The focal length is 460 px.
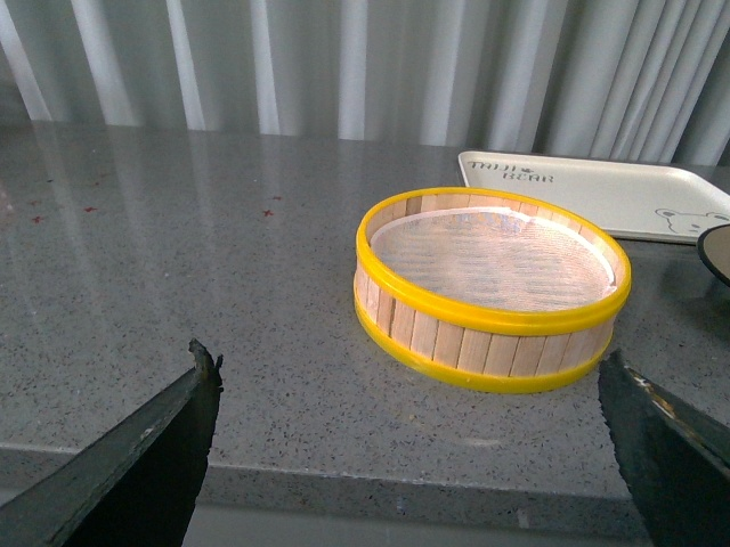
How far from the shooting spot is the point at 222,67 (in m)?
0.782

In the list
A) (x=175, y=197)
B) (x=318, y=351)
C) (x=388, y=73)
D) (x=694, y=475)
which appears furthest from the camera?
(x=388, y=73)

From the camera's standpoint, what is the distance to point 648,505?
0.277ft

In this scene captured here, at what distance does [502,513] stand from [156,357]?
9.95 inches

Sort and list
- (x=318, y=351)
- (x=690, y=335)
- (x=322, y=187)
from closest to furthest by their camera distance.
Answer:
(x=318, y=351) → (x=690, y=335) → (x=322, y=187)

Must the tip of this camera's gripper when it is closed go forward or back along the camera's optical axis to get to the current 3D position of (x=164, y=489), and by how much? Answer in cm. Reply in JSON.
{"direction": "back", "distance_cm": 2.6}

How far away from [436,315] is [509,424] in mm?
85

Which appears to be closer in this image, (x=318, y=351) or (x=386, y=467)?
(x=386, y=467)

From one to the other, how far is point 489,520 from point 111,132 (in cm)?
84.8

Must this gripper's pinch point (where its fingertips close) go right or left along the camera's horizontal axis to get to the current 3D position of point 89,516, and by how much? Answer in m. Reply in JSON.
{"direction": "left", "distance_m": 0.045}

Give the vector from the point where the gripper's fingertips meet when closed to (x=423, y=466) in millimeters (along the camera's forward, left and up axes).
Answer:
(162, -25, -87)

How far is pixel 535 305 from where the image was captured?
35.6 centimetres

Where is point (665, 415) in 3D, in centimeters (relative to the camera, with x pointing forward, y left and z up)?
(7.9, -5.3, -2.4)

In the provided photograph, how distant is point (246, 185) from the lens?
2.022ft

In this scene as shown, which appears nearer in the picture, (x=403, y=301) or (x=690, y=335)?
(x=403, y=301)

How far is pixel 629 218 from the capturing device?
59.7 cm

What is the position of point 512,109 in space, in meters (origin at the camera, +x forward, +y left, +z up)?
(0.776, -0.254, 0.293)

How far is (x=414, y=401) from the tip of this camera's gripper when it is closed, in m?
0.213

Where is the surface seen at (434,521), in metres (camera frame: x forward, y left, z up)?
(0.269, -0.041, -0.143)

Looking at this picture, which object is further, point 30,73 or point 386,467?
point 30,73

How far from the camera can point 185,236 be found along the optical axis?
486mm

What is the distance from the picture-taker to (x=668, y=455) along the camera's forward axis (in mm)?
79

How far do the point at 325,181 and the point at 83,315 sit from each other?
0.368m

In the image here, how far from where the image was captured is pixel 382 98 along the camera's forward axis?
78.6 cm

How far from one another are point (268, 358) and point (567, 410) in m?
0.211

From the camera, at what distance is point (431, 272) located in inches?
15.37

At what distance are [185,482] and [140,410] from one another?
16mm
